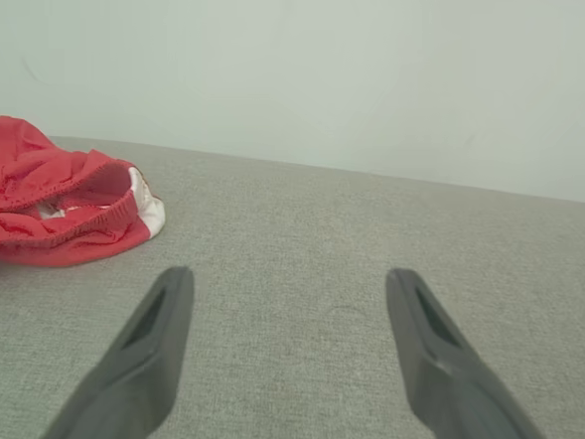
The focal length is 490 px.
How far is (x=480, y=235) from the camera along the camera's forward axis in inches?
14.91

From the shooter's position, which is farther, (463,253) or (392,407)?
(463,253)

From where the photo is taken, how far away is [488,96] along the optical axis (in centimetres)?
63.9

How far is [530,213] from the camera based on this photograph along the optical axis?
0.439m

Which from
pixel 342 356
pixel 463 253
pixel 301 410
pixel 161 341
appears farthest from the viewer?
pixel 463 253

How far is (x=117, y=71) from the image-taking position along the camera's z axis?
612 millimetres

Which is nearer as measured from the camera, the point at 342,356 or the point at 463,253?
the point at 342,356

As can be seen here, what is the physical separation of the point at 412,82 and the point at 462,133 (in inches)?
3.92

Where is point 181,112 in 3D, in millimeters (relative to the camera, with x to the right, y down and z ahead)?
(-145, -140, 637)

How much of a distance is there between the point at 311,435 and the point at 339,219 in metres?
0.193

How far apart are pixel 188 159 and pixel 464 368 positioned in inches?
16.07

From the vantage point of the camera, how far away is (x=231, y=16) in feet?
1.931

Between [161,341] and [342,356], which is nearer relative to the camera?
[161,341]

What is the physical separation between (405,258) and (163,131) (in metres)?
0.429

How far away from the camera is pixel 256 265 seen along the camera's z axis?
0.982 feet

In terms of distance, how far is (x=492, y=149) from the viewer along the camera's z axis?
671 millimetres

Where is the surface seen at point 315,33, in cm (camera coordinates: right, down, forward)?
(2.7, -22.3, 59.9)

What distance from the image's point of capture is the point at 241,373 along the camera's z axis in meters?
0.226

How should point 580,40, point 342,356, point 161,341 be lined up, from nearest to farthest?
1. point 161,341
2. point 342,356
3. point 580,40

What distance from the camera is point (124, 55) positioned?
60.4 cm

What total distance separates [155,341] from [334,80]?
0.583 meters

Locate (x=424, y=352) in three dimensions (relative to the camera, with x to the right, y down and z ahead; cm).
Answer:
(2.2, 2.2, 8.0)

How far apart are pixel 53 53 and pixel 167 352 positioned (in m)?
0.629
